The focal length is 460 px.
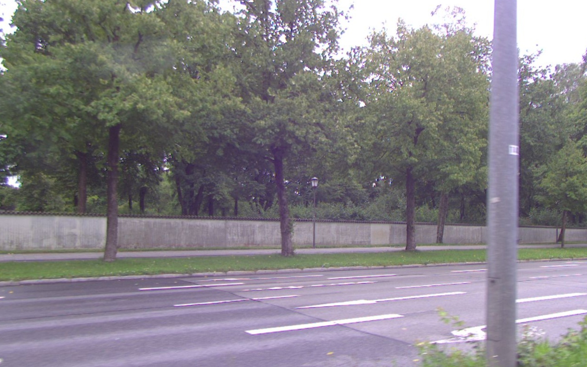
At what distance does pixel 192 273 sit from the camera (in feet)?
48.9

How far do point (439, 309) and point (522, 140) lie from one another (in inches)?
1003

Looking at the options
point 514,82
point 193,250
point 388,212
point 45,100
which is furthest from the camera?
point 388,212

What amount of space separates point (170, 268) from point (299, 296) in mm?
6900

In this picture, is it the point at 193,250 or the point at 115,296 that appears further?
the point at 193,250

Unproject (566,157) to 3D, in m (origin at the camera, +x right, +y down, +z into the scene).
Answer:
(19.86, -1.74, 33.80)

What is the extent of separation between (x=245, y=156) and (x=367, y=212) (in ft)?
74.0

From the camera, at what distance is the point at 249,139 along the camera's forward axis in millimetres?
19973

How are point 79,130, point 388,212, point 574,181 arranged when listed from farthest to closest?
point 388,212
point 574,181
point 79,130

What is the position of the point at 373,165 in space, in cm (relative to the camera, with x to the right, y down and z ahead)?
(446, -93, 2571)

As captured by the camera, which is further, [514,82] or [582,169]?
[582,169]

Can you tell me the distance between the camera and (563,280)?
13011mm

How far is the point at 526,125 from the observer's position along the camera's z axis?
30553mm

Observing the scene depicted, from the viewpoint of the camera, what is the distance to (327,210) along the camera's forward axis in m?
36.8

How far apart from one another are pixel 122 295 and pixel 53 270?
16.7ft

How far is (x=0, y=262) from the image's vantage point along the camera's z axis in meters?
14.9

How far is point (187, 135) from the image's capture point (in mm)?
20010

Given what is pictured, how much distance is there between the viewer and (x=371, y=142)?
24.0 meters

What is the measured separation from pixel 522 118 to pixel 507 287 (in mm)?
27510

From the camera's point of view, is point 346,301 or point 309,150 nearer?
point 346,301

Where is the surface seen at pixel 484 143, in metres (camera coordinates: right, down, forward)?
(10.27, -2.02, 24.97)

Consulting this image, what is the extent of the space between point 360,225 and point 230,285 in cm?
2709

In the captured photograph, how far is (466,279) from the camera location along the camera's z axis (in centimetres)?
1277
